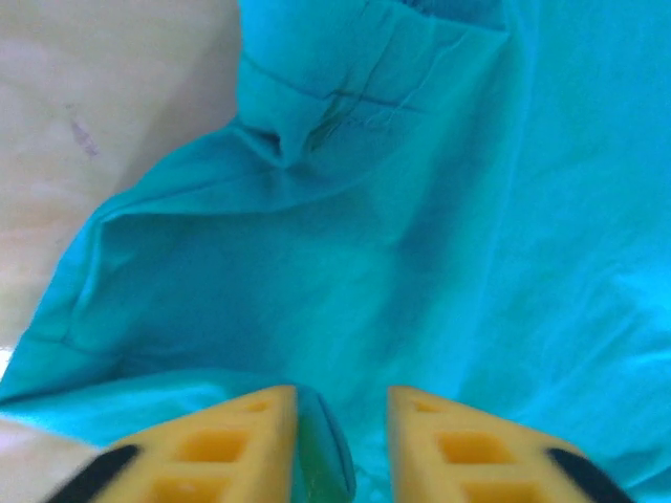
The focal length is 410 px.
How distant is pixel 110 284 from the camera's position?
0.102 metres

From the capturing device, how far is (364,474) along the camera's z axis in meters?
0.149

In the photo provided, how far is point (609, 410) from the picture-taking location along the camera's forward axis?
196 millimetres

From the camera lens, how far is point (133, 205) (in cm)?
9.4

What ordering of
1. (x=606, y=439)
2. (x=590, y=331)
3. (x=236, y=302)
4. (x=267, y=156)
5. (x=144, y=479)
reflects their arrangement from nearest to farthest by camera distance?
(x=144, y=479), (x=267, y=156), (x=236, y=302), (x=590, y=331), (x=606, y=439)

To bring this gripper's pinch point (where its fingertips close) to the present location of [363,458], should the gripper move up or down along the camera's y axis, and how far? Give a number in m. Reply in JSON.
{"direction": "down", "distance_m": 0.045}

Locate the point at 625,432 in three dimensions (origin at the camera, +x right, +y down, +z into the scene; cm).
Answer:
(14.5, 9.1, 20.4)

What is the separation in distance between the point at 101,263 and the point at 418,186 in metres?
0.092

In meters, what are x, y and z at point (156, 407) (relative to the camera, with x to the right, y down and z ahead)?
(-0.048, 0.042, 0.109)

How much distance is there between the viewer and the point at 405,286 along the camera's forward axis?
0.136 metres

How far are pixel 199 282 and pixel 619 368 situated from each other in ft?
0.624

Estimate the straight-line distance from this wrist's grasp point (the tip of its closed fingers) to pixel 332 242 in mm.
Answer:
44

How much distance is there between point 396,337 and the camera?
0.139 meters

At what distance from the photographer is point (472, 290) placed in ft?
0.465

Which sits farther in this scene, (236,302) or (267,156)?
(236,302)

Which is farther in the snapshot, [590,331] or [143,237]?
[590,331]

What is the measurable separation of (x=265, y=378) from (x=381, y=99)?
0.090 m

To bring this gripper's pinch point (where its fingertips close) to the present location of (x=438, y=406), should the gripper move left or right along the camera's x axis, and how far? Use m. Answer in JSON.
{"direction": "right", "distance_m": 0.019}

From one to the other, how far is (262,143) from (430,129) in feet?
0.179

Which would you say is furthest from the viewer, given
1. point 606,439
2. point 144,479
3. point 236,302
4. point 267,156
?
point 606,439

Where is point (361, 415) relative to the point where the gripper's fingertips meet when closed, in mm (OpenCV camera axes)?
(8, 28, 48)

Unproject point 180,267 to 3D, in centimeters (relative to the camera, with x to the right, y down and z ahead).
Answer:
(-4.2, 0.5, 11.2)

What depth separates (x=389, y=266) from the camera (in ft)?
0.440

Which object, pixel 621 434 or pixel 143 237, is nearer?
pixel 143 237

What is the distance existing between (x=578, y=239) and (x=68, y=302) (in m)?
0.169

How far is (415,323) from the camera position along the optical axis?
0.456 feet

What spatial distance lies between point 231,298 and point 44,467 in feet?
0.236
